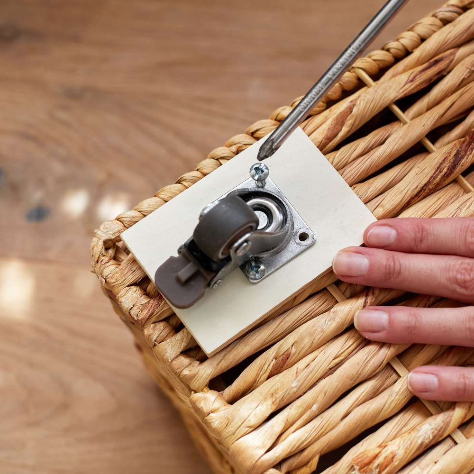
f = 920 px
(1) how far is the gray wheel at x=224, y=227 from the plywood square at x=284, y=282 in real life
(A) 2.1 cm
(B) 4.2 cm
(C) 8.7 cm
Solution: B
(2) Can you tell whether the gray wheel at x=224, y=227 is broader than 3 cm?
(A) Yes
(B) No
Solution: B
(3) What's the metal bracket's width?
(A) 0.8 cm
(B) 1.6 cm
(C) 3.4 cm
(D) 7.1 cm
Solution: C
